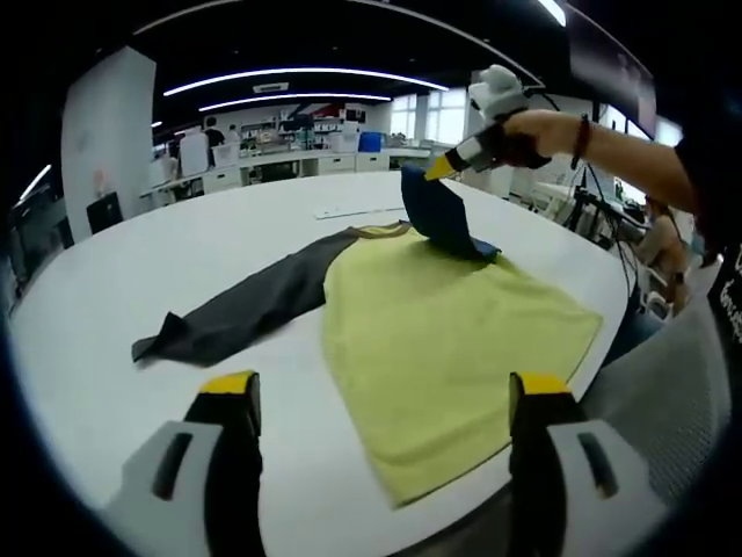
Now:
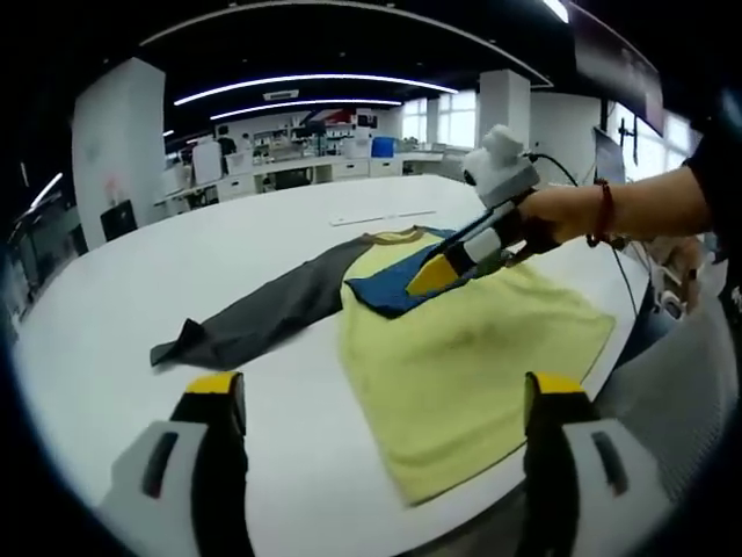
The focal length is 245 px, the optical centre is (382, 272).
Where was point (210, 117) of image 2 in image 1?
[199, 109]
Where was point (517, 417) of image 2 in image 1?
[502, 417]
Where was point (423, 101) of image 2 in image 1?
[413, 97]
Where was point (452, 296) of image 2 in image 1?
[437, 292]
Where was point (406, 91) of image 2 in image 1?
[396, 86]
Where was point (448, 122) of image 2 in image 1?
[436, 119]
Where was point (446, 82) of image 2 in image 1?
[437, 79]
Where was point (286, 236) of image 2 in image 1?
[271, 228]
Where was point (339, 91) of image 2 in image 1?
[329, 85]
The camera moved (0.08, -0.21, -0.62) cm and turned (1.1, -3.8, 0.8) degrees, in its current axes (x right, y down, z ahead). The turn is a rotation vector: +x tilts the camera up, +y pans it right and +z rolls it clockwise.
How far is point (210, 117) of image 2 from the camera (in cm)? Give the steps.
Same point in image 1: (199, 109)
Lens distortion: too large to triangulate
Estimated depth ≈ 429.1 cm
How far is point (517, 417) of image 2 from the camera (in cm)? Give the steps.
Same point in image 1: (502, 417)
Lens distortion: too large to triangulate
Estimated depth ≈ 16.6 cm
